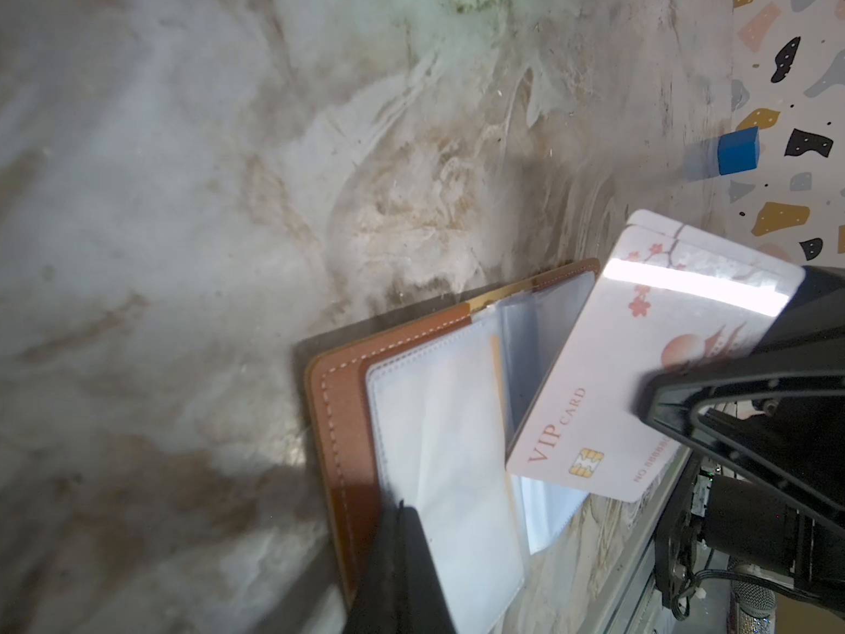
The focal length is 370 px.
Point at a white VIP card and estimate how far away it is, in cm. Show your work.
Pixel: (611, 393)
Opposite edges: (589, 492), (721, 238)
Apparent size = √((721 − 589)² + (492 − 238)²) = 286 px
True size ≈ 9.0 cm
Depth = focal length × true size / apparent size = 370 × 9.0 / 286 = 11.6 cm
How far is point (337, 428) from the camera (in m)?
0.086
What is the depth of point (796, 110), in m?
0.461
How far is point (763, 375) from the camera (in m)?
0.106
